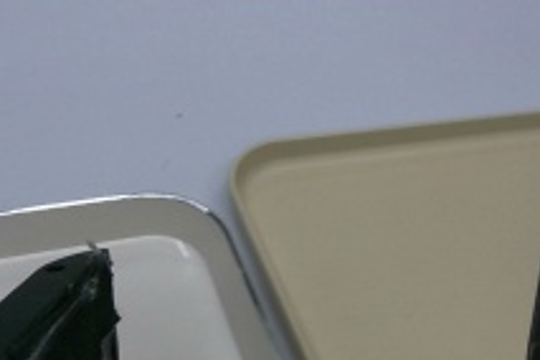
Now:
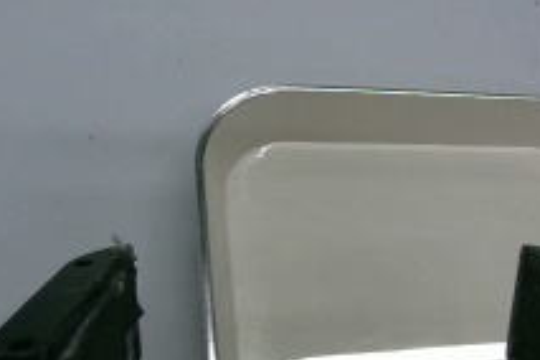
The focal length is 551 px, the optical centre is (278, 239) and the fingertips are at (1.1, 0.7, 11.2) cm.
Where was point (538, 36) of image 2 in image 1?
[170, 144]
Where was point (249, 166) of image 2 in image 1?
out of view
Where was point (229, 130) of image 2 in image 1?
out of view
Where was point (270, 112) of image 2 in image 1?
out of view
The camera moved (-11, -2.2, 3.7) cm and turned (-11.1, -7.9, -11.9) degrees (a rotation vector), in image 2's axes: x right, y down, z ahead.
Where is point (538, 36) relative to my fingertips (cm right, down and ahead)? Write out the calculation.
Same point in image 1: (170, 144)
Lens distortion: small
Corrected for the turn = (170, 144) rotated by (11.1, 7.9, 11.9) degrees = (277, 18)
Shift in x = 277 - 538 = -261 px
Pixels from centre = 277 - 278 = -1 px
Depth = (focal length * move right - pixels from centre * move ahead) / shift = (551 * (-11) - (-1) * 3.7) / (-261) = (-6061 - (-3.7)) / (-261) = -6057.3 / (-261) = 23.2 cm
Right of the camera = (x - centre x) * depth / focal length = (538 - 278) * 23.2 / 551 = 10.9 cm
Down from the camera = (y - centre y) * depth / focal length = (36 - 239) * 23.2 / 551 = -8.5 cm
Offset = (right, down, depth) - fingertips = (10.9, -8.5, 23.2) - (1.1, 0.7, 11.2) = (9.8, -9.2, 12.0) cm
Between the fingers? no
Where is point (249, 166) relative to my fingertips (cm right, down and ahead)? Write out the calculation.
Same point in image 1: out of view, so can't triangulate
Estimated depth ~ 16.8 cm
Right of the camera = (x - centre x) * depth / focal length = (249 - 278) * 16.8 / 551 = -0.9 cm
Down from the camera = (y - centre y) * depth / focal length = (166 - 239) * 16.8 / 551 = -2.2 cm
Offset = (right, down, depth) - fingertips = (-0.9, -2.2, 16.8) - (1.1, 0.7, 11.2) = (-2.0, -2.9, 5.6) cm
Between the fingers? no
